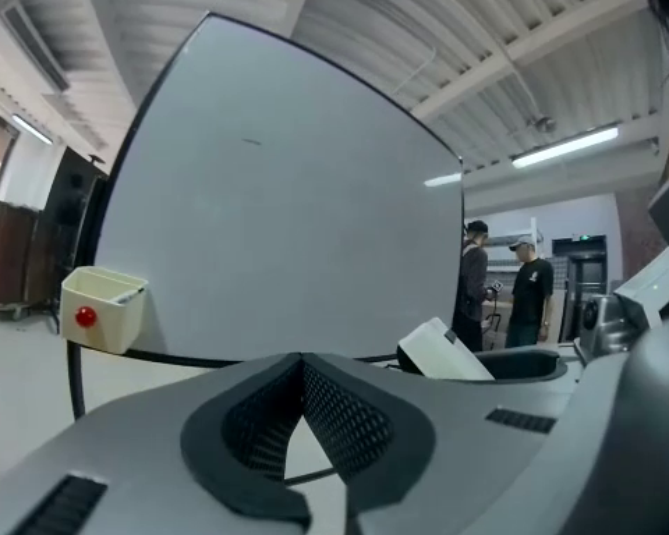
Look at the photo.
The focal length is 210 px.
Input: What is the depth value of pixel (467, 177)? In mm, please.
Output: 3296
Input: Of pixel (268, 170) and pixel (370, 349), which sits deeper in the scene?
Output: pixel (370, 349)
Input: From where this photo was taken, how far away is pixel (499, 247)? In mm, please.
Output: 3314
Input: What depth does the camera see pixel (179, 91) at? In mm, please.
Output: 285
Input: Is pixel (343, 255) less than 300 mm out from the lens?
Output: nope
Input: Compute the depth of pixel (340, 67) in camera coordinates. In mm, please.
Output: 503
Input: Report the point-to-point distance between pixel (467, 177) and pixel (268, 170). In mm, please.
Output: 4079
